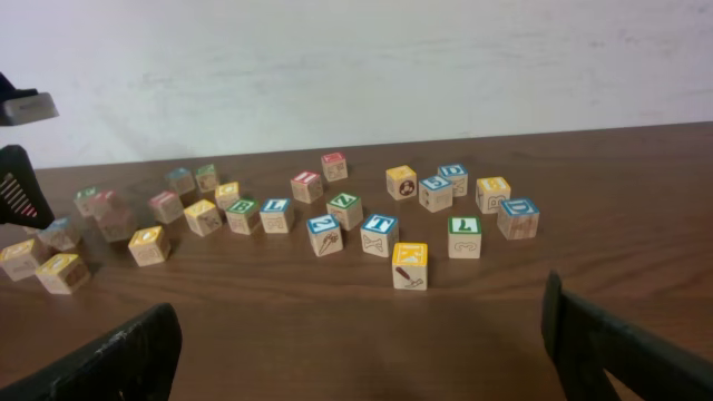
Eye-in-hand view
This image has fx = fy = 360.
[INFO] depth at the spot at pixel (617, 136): 53.6cm.
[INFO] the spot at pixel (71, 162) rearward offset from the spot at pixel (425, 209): 27.1cm.
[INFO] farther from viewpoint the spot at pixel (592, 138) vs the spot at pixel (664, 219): The spot at pixel (592, 138).
